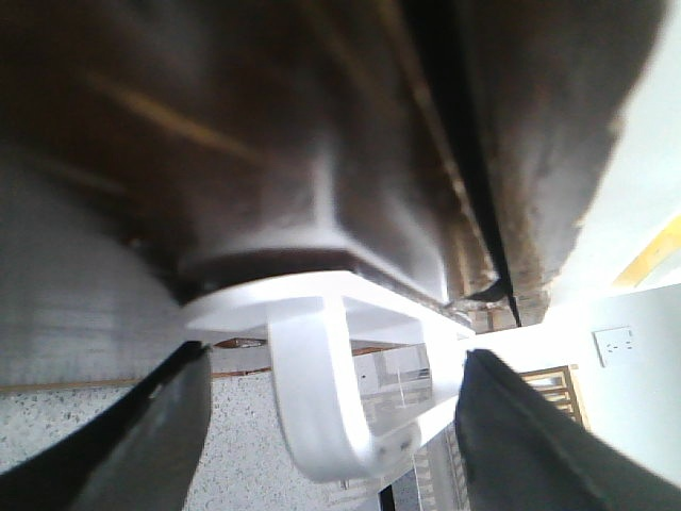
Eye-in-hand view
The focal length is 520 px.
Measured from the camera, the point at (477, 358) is 0.11 m away.
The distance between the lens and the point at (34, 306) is 0.08 m.
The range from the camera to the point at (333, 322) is 0.10 m.
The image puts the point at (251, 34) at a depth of 0.03 m.
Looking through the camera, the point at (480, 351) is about 0.11 m away.
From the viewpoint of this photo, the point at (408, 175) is 0.05 m away.
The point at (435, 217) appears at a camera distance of 0.07 m.
